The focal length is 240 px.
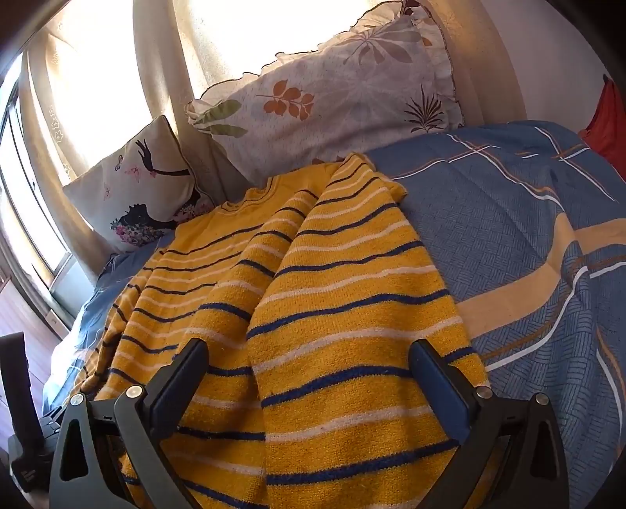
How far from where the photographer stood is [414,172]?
258mm

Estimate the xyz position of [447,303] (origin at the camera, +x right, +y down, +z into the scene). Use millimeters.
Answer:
(79, 19, 120)

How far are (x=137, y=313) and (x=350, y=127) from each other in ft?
1.334

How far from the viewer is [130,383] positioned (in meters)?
0.154

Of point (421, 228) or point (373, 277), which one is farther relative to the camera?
point (421, 228)

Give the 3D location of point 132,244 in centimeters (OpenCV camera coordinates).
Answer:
(-44.9, -6.3, 48.9)

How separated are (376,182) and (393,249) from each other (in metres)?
0.076

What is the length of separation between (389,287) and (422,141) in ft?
1.028

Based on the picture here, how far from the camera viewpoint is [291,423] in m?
0.093

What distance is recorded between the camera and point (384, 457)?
6.8cm

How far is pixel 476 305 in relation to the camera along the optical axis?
0.376 feet

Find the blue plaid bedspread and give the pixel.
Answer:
(528,243)

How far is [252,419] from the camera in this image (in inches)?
4.42

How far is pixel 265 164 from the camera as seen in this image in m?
0.414

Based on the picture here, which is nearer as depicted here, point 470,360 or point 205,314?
point 470,360

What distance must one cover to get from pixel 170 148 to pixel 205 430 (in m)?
0.441

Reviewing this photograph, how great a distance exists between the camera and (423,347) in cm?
9.4

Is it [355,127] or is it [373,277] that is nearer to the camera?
[373,277]
